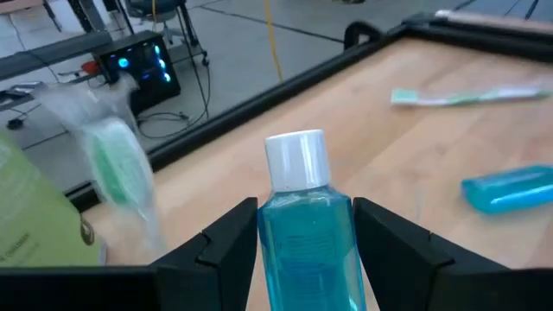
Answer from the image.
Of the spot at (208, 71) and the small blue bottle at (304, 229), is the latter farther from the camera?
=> No
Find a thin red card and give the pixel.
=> I can't see the thin red card here.
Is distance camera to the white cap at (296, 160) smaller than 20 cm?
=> Yes
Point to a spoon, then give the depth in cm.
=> This image doesn't seem to have a spoon in it.
